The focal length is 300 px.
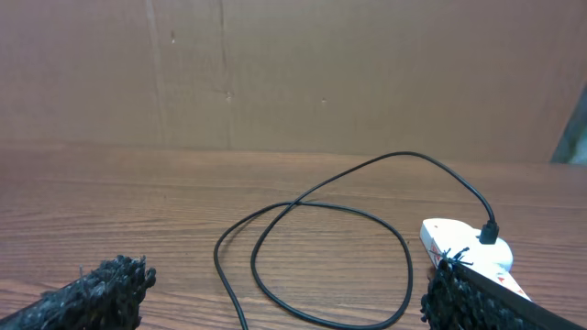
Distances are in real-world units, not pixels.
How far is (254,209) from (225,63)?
0.994 ft

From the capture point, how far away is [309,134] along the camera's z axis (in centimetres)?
62.5

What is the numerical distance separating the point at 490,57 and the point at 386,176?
0.950ft

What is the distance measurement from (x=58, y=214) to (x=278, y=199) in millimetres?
322

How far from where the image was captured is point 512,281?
0.880 feet

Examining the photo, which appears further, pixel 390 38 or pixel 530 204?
pixel 390 38

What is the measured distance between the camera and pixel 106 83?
1.997ft

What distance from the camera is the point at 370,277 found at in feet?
1.09

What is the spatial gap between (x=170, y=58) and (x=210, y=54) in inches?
3.21

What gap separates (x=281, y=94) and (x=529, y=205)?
46.5 cm

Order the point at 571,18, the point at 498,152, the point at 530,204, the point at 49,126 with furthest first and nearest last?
the point at 49,126 → the point at 498,152 → the point at 571,18 → the point at 530,204

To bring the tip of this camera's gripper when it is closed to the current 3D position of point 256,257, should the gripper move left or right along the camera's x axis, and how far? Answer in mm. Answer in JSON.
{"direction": "left", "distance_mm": 41}

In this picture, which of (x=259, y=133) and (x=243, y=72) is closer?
(x=243, y=72)

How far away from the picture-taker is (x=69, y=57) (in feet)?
1.94

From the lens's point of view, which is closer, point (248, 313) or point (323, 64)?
point (248, 313)

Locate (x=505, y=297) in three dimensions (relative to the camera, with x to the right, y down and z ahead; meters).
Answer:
(0.049, 0.031, 0.068)

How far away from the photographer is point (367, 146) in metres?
0.63

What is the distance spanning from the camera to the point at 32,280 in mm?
321

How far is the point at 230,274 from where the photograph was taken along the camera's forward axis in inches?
13.12

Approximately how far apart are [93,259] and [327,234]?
0.946 feet

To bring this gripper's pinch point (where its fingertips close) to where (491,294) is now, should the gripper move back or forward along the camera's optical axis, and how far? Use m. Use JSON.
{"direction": "back", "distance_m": 0.025}

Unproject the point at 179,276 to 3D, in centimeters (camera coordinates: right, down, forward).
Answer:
(-12.4, 12.6, 32.9)

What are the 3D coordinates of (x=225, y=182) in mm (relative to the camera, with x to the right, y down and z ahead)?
(-114, 34, 518)

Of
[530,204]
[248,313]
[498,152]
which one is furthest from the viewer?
[498,152]

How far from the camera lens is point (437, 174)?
0.56 meters

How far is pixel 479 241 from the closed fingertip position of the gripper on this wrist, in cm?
28.3

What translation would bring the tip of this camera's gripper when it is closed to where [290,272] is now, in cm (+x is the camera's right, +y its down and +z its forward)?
(0.0, 8.9, 24.2)
